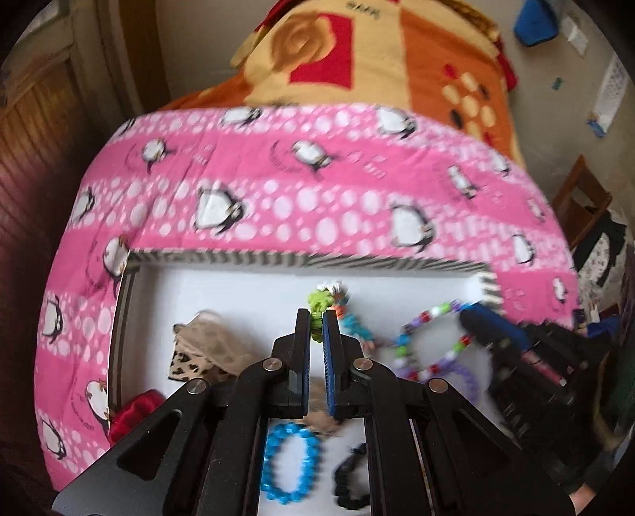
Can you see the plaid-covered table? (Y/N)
N.

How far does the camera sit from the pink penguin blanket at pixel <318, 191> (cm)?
About 23.0 cm.

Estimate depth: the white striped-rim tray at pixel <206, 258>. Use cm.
About 17.4 cm.

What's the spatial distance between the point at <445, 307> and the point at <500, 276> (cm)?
About 14.5 cm.

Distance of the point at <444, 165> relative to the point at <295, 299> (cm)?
About 24.2 cm.

